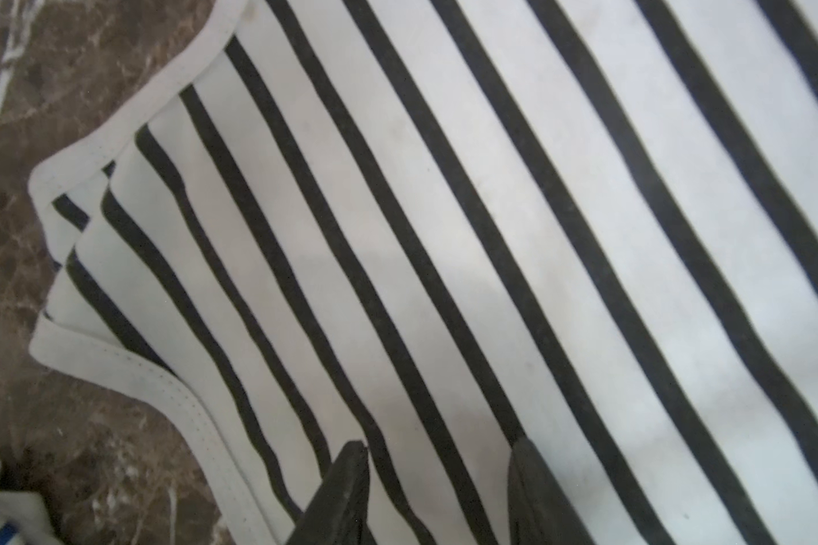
What left-right shift would put the TCP in line with the cloth @ (551, 170)?
A. left 0.027 m
B. right 0.027 m
Answer: B
Homework: given the wrist camera view, must the robot's hand move up or down to point directly at the cloth @ (551, 170)?
A. up
B. down
Answer: A
What's the z-distance of the cloth @ (551, 170) from the camera?
A. 0.061 m
B. 0.091 m
Answer: B
